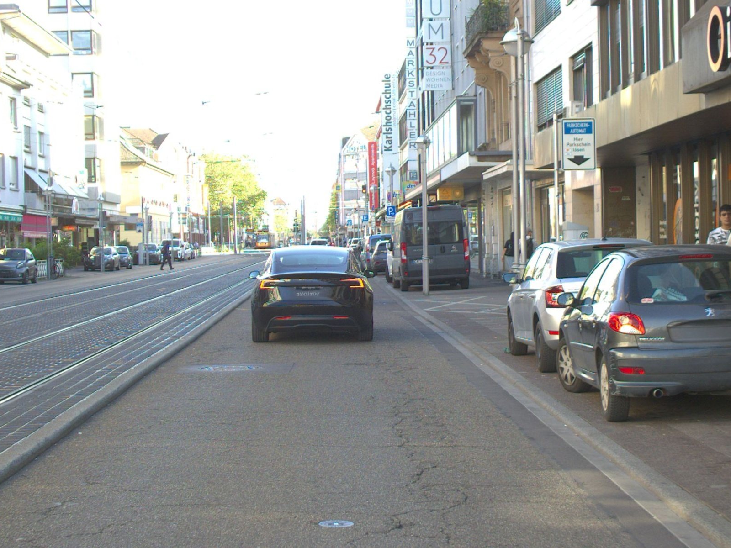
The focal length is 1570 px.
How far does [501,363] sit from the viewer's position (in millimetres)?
19350

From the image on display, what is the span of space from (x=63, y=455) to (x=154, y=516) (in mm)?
2491

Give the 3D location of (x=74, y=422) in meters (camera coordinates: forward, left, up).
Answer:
(12.64, 2.36, -1.19)

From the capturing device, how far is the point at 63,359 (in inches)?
765

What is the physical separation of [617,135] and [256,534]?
18.9 meters

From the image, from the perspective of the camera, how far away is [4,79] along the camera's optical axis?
78851 millimetres

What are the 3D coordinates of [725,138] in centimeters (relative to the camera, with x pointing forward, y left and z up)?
(2473, -566, 212)

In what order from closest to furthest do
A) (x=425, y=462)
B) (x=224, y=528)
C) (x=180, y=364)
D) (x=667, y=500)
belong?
(x=224, y=528) → (x=667, y=500) → (x=425, y=462) → (x=180, y=364)

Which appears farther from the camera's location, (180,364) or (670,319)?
(180,364)

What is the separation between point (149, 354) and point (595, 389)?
7077mm

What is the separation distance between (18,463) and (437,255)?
33214 millimetres

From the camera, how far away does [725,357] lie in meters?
12.4

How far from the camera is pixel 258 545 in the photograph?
811cm

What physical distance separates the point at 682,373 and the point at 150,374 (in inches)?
269

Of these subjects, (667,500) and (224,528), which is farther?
(667,500)

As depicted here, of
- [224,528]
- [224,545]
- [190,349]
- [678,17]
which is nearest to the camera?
[224,545]

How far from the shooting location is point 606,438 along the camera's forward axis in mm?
12123

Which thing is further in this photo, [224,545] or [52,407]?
[52,407]

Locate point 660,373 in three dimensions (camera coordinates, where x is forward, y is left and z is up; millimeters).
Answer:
(12343, -2319, -777)

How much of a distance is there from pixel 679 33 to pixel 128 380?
15.4 metres

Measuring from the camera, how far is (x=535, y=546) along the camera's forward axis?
26.4 feet

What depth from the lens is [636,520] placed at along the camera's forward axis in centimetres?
889

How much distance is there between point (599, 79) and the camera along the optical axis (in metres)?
38.4
